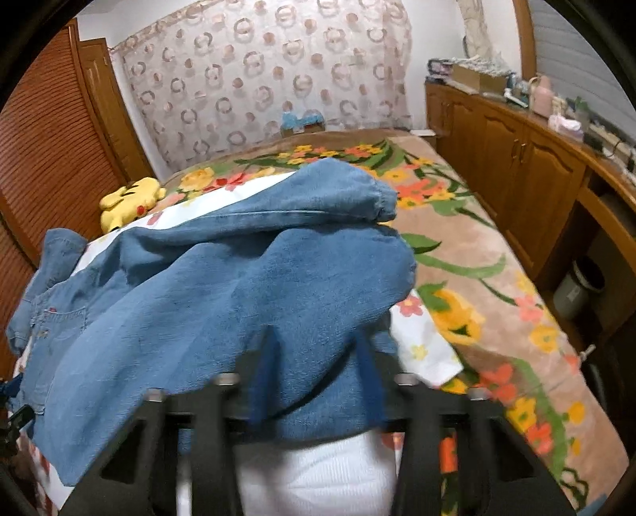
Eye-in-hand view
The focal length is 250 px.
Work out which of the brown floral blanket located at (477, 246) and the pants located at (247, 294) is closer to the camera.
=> The pants.
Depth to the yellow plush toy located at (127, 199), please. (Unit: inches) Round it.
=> 33 inches.
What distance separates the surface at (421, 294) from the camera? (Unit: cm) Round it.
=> 42 centimetres.
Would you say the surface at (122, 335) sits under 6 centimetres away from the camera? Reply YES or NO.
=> NO.
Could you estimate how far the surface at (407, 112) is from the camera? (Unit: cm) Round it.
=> 151 centimetres.
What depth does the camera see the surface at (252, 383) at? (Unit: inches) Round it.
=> 3 inches.
